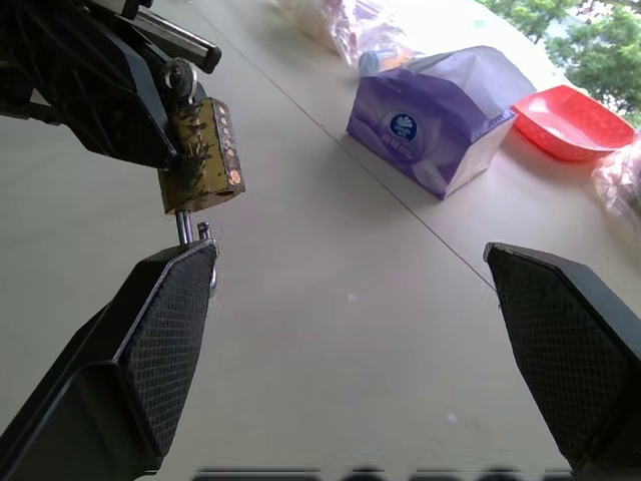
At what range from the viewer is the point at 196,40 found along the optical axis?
170 millimetres

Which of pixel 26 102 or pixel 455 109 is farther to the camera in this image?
pixel 455 109

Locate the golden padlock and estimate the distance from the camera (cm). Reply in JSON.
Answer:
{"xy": [205, 156], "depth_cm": 11.3}

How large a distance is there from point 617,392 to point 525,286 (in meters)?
0.03

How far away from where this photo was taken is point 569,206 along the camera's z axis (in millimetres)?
375

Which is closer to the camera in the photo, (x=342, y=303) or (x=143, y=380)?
(x=143, y=380)

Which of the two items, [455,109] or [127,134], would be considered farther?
[455,109]

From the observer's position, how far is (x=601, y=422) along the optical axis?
6.1 centimetres

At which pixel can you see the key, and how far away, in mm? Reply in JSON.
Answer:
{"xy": [181, 80], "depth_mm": 116}

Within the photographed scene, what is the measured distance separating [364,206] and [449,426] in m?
0.17

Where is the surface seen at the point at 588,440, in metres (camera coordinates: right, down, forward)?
(0.044, 0.032, 0.063)

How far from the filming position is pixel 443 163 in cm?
31.7

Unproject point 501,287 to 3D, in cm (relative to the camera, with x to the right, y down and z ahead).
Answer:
(4.5, 1.1, 9.5)

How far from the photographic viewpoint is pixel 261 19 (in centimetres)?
51.6

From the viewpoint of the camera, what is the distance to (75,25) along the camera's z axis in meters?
0.10

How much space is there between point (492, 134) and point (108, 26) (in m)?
0.29

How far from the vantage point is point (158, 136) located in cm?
10.7

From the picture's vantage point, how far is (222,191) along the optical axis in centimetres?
11.3

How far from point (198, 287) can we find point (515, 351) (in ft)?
0.24
